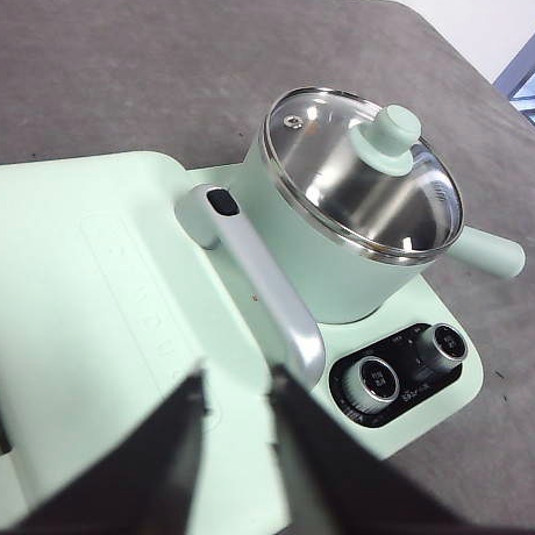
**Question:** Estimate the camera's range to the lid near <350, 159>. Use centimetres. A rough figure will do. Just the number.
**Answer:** 34

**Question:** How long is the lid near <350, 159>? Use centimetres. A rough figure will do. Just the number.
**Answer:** 15

